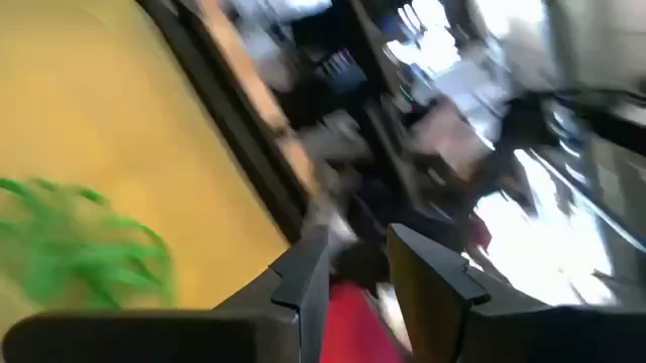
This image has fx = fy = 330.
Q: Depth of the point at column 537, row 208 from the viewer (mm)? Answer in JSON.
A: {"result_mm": 2782}
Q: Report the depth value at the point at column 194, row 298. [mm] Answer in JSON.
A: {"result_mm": 212}
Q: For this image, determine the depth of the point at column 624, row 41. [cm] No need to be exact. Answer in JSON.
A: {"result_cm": 236}
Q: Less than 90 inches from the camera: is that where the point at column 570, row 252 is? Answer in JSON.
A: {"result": false}
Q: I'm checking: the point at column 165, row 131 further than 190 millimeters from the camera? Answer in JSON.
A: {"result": true}
